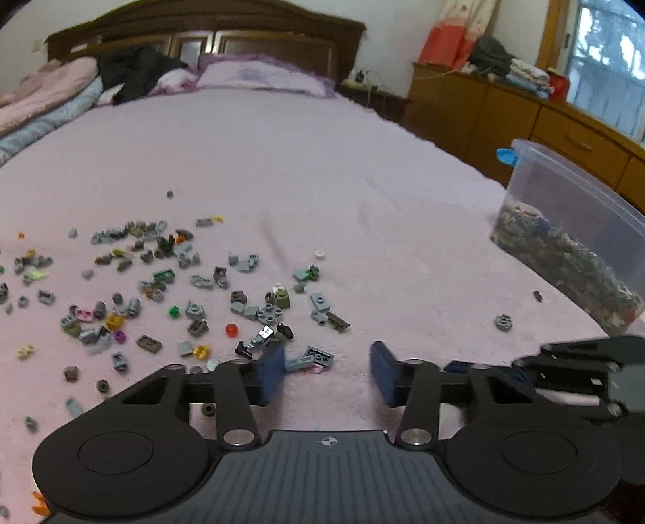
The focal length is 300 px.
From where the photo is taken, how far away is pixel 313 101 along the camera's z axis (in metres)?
1.049

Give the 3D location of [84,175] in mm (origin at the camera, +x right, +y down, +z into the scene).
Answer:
(-349, -142, 303)

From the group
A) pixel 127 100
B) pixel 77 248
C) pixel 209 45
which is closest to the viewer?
pixel 77 248

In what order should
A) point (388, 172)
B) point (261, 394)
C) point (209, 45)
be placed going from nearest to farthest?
point (261, 394), point (388, 172), point (209, 45)

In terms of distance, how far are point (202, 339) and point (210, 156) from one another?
1.071ft

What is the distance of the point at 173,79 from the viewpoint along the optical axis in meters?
1.020

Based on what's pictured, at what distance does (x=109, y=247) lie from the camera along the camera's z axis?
20.4cm

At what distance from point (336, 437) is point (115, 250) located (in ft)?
0.738

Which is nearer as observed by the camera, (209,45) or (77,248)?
(77,248)

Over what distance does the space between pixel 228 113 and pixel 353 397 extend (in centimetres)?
77.3

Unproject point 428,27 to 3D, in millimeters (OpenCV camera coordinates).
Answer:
(720, -1811, 1551)

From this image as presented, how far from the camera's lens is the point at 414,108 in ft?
6.059

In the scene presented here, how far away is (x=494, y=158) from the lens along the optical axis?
131.2 cm

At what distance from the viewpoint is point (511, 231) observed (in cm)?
32.6

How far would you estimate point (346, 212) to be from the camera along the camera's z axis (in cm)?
31.4

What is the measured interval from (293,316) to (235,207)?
150 mm

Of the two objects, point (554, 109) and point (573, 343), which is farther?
point (554, 109)

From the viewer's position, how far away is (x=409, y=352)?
18.4cm

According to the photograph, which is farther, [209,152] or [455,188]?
[455,188]

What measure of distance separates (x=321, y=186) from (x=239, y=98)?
0.834 metres

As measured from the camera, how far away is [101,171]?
318 mm

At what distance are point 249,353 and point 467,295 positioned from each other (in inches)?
7.33

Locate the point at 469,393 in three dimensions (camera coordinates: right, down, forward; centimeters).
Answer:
(4.4, 3.7, 8.2)
